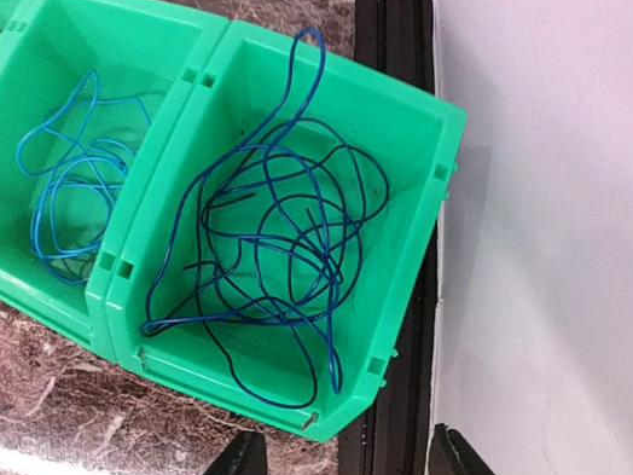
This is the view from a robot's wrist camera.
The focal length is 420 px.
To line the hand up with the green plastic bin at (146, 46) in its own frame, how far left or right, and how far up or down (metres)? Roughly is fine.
0.11 m to the left / 0.10 m up
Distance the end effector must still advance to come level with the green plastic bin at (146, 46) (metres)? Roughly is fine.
0.17 m
